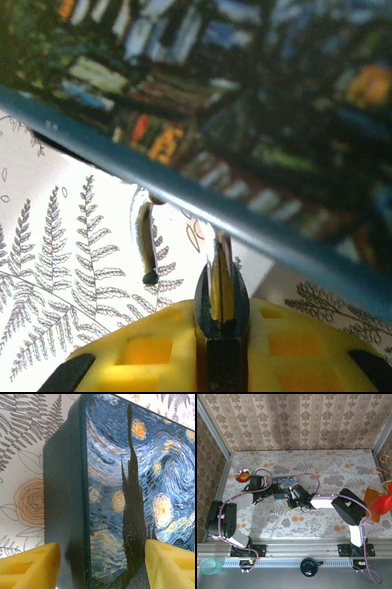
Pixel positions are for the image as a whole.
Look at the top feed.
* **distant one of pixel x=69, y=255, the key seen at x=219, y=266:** pixel x=69, y=255
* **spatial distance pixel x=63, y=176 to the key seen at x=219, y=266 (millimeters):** 97
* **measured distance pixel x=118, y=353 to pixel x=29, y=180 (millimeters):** 113
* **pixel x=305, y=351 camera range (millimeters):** 69
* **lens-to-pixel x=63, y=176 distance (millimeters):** 143
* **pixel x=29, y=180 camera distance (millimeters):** 152
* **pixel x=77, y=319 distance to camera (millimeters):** 128
